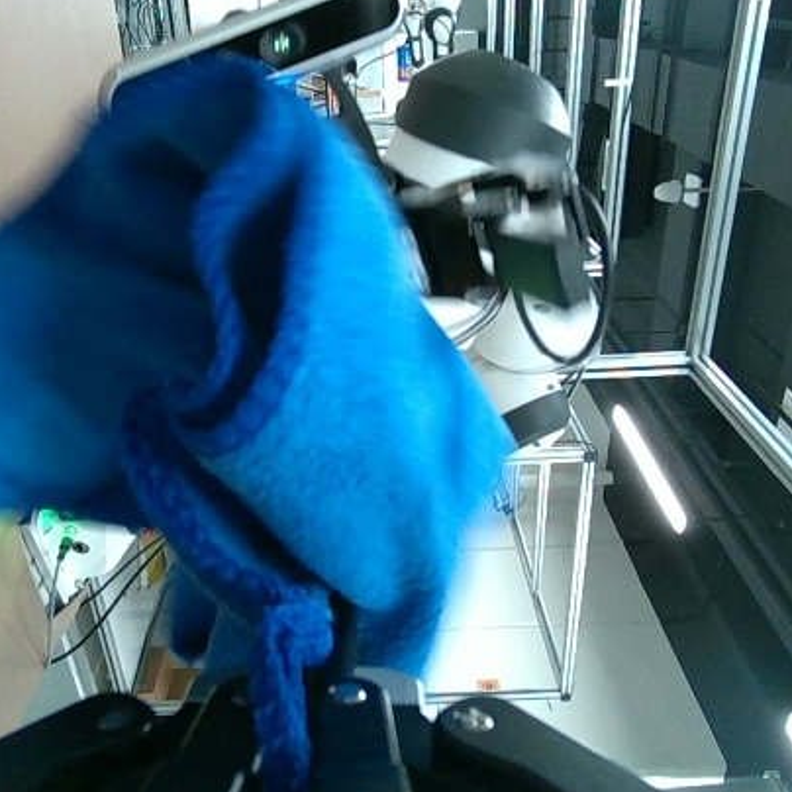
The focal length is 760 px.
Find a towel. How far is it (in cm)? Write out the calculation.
Pixel: (193, 346)
Edges: (21, 209), (442, 598)
Size in the image = √((442 - 21)² + (598 - 209)²) = 573 px
Physical size ≈ 10.8 cm
Depth = focal length × physical size / size in the image = 760 × 10.8 / 573 = 14.3 cm
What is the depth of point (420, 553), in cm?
13.9
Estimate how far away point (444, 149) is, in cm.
39.5
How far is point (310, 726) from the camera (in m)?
0.110
